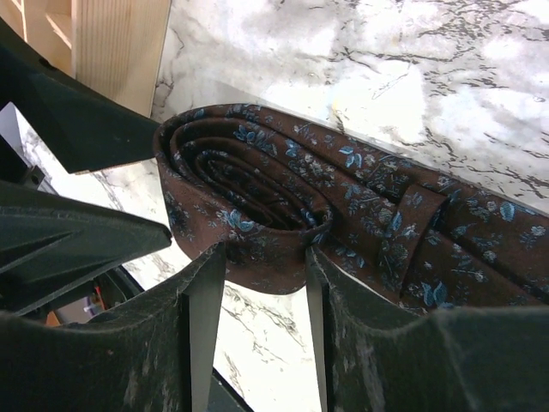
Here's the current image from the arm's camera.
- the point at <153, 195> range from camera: 28.6cm.
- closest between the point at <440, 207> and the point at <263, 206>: The point at <440, 207>.
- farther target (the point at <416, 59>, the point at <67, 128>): The point at <67, 128>.
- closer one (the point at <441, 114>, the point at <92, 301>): The point at <441, 114>.
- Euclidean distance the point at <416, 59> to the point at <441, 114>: 2.2cm.
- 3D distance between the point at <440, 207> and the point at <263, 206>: 7.7cm.
